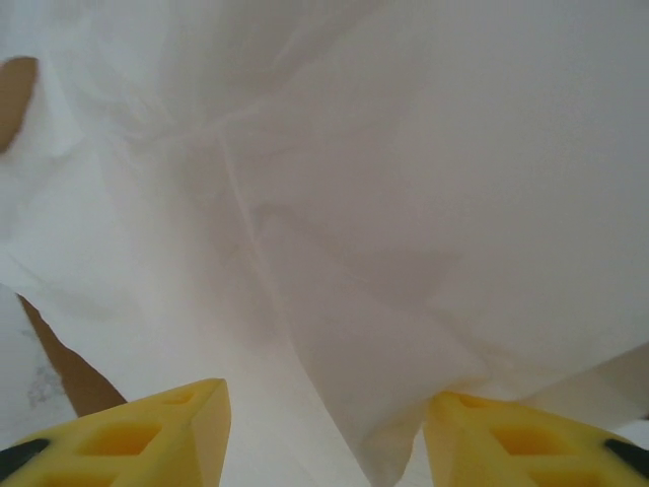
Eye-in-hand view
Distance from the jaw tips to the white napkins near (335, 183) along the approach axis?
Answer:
~0.030 m.
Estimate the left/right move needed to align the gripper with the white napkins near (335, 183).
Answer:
Right: 0.002 m.
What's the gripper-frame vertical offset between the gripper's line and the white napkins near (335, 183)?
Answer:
Up: 0.043 m.
